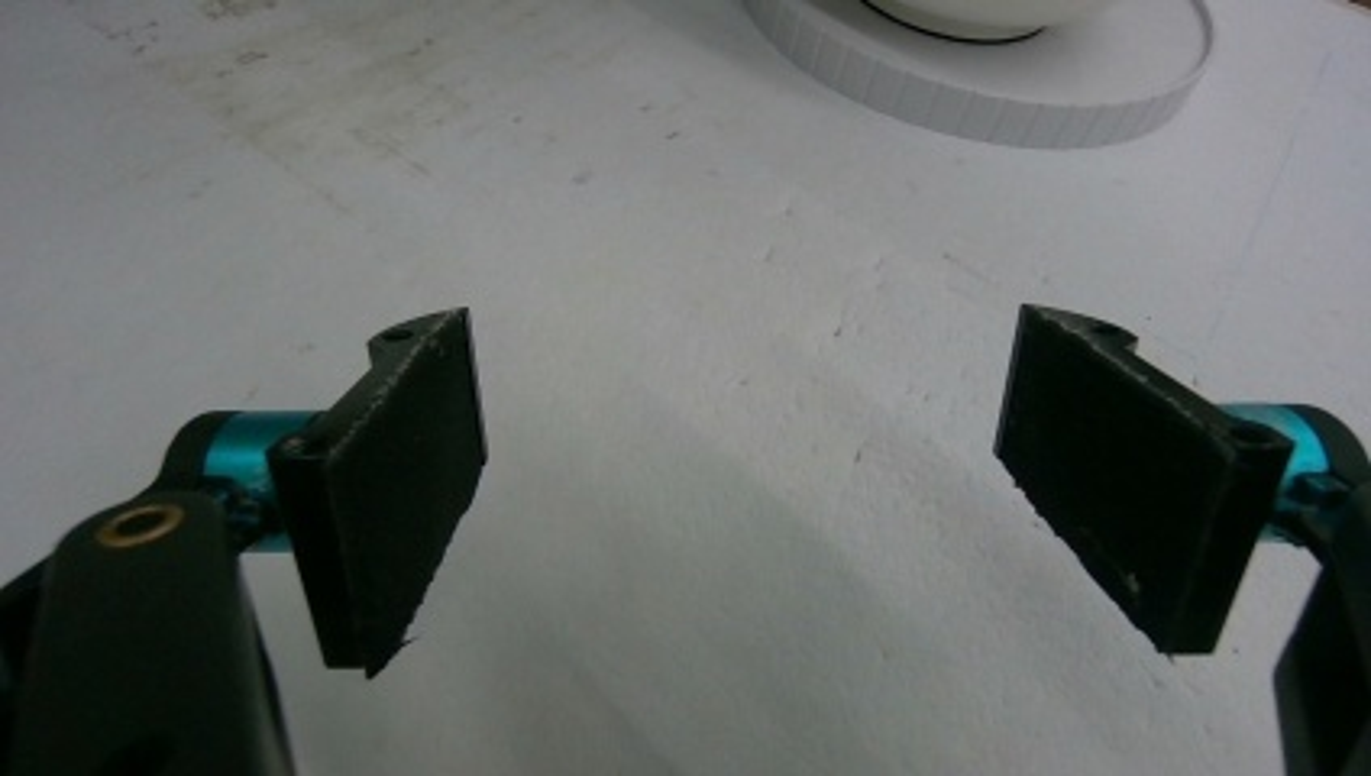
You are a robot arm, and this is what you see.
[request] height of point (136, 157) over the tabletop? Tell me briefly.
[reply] Measured up from the tabletop, point (136, 157) is at 0 mm.
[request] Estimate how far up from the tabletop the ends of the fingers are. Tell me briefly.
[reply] To bring its tips level with the tabletop, the hand must descend 27 mm.
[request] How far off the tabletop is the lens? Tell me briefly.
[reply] The camera is 121 mm above the tabletop.
